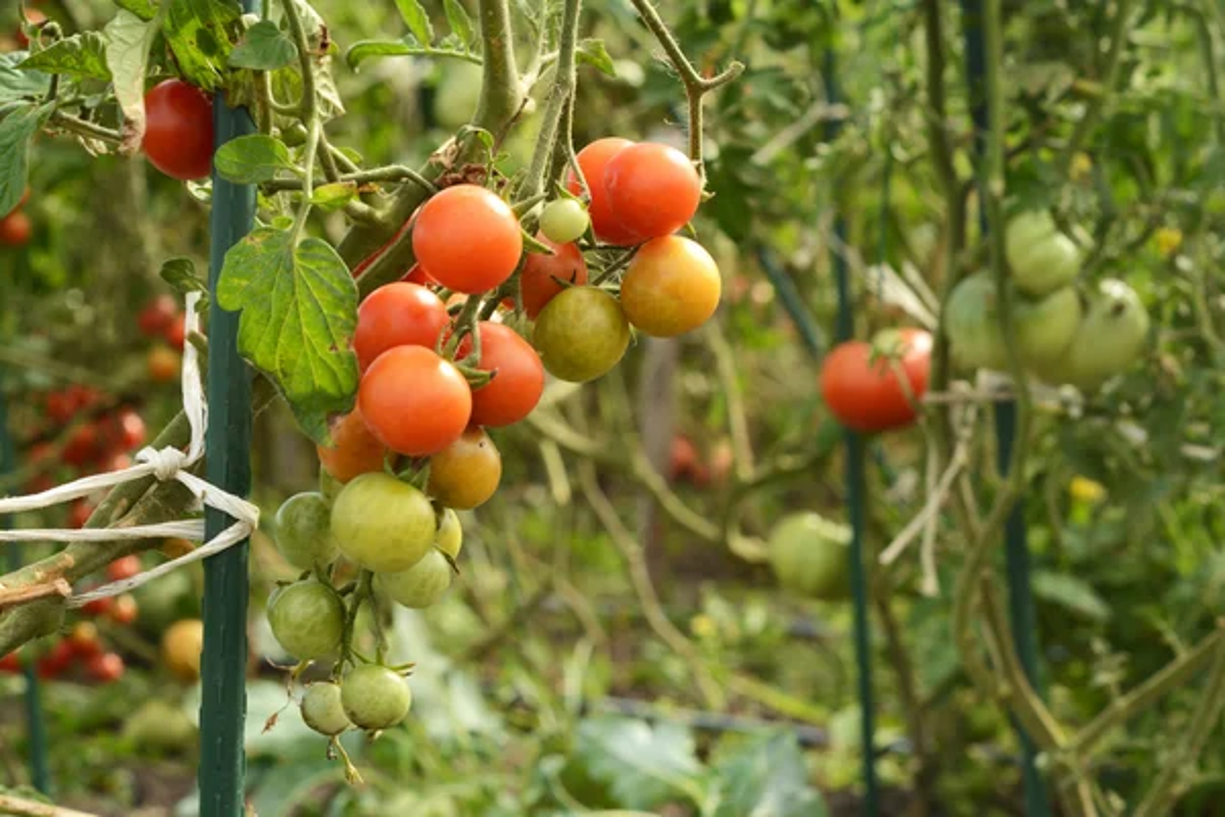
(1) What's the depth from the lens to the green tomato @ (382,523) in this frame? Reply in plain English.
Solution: I'd estimate 518 mm.
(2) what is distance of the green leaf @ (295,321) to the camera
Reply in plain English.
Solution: Maybe 526 mm.
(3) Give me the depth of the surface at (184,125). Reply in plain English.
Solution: It's about 580 mm away.
